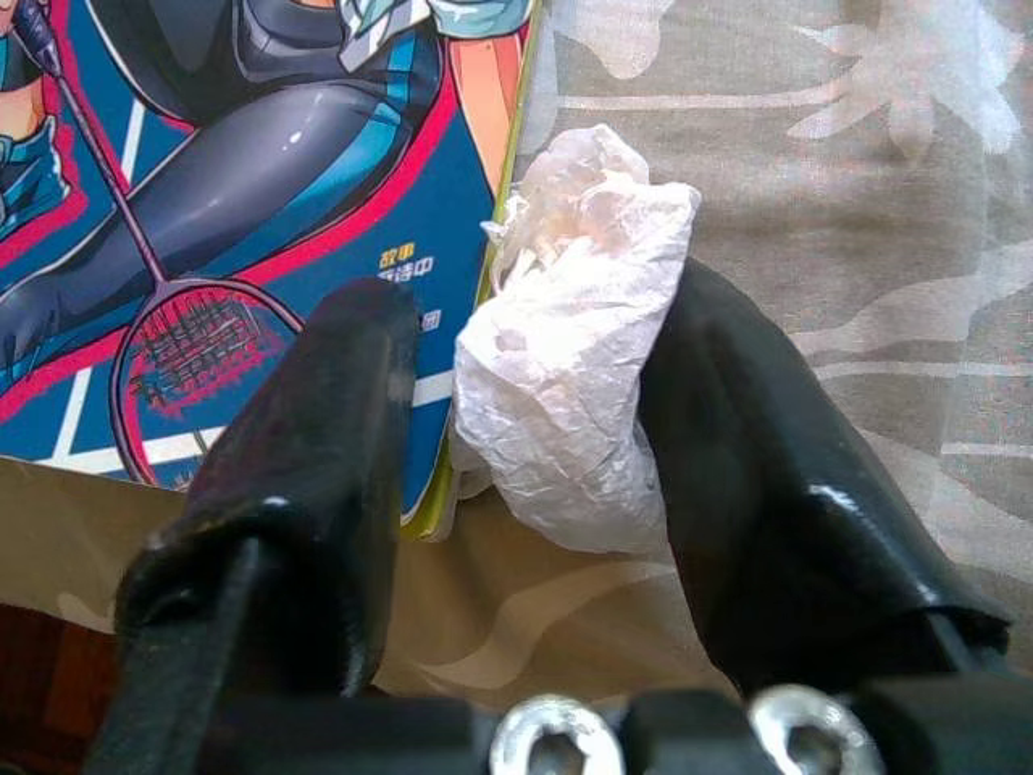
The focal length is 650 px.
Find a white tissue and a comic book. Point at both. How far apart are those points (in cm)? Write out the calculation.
White tissue: at (593, 241), depth ≈ 9.8 cm
Comic book: at (296, 149), depth ≈ 11.8 cm
Difference in the image plane ≈ 5.6 cm
Depth difference = 11.8 − 9.8 = 2.0 cm
Total distance = √(difference in the image plane² + depth difference²) = √(5.6² + 2.0²) = 5.9 cm
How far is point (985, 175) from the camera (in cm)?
11.2
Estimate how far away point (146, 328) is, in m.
0.119
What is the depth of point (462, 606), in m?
0.130
